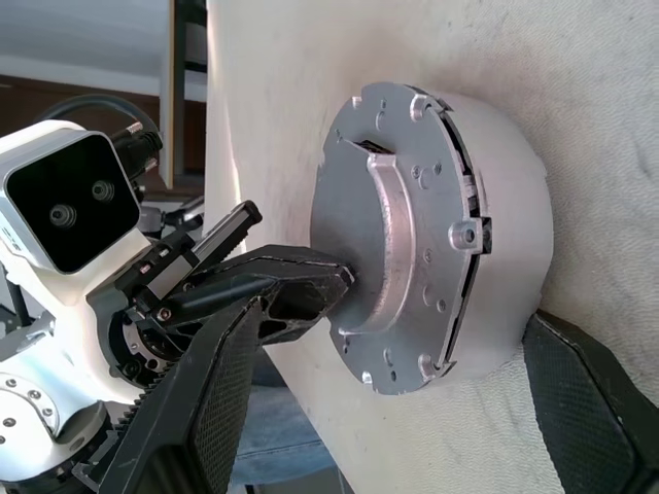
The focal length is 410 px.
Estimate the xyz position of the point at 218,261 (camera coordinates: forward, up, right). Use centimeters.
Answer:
(16.1, -0.7, -4.2)

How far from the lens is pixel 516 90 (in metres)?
0.10

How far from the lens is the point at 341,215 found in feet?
0.42

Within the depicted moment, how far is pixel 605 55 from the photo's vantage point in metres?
0.09

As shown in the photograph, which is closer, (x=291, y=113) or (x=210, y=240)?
(x=210, y=240)

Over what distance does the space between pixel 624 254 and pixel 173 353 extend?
0.443ft

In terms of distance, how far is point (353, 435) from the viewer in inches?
7.37

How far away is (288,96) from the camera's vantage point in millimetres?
258

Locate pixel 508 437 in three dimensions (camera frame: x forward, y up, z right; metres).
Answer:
(0.108, -0.052, 0.050)

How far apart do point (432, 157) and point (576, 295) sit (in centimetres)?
4.5

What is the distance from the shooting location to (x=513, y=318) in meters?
0.09

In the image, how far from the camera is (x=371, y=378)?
0.12 metres

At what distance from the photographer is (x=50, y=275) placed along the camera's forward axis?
0.14 metres

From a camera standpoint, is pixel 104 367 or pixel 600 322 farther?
pixel 104 367

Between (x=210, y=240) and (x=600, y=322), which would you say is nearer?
(x=600, y=322)

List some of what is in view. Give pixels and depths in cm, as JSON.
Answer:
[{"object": "motor housing", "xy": [484, 237], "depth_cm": 8.3}]

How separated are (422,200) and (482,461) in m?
0.08

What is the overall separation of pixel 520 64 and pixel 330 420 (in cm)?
17.9
